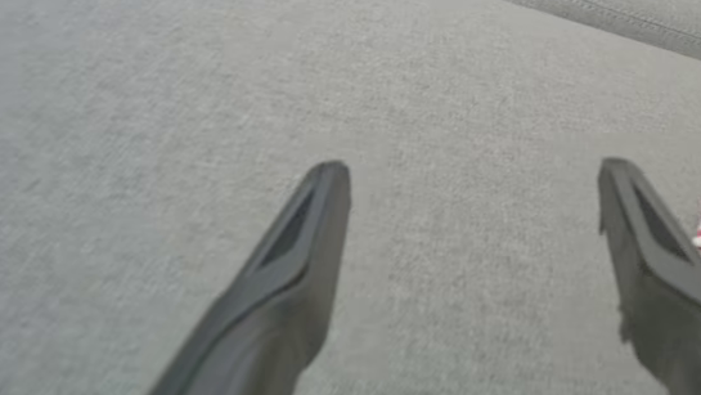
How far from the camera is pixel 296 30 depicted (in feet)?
0.932

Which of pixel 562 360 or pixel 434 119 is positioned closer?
pixel 562 360

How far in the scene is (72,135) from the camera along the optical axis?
210mm

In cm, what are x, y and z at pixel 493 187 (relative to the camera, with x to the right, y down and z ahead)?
(5.2, -0.4, 22.5)

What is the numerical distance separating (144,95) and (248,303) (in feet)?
0.548

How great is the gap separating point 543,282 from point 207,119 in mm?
125

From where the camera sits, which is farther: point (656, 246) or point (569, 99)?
point (569, 99)

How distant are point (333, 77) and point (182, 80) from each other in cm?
5.7

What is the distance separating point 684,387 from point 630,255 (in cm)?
1.9

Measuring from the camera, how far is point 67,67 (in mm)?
234

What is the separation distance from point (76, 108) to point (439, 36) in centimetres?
16.6

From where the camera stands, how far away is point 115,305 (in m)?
0.172

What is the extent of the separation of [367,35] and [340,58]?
30mm

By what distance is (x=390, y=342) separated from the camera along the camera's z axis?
17.5 centimetres

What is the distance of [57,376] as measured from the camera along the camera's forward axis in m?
0.158

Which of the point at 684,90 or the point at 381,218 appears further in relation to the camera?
the point at 684,90

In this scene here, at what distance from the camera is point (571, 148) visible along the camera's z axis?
25.1cm

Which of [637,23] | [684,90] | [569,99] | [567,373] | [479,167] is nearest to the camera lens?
[567,373]

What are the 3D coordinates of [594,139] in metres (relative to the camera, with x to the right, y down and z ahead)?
(0.106, -0.025, 0.261)

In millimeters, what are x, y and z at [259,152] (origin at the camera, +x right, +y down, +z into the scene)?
(-30, -16, 219)

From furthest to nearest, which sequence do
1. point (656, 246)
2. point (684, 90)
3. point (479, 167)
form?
1. point (684, 90)
2. point (479, 167)
3. point (656, 246)

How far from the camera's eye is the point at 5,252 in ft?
0.582

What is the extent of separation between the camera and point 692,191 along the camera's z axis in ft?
0.802
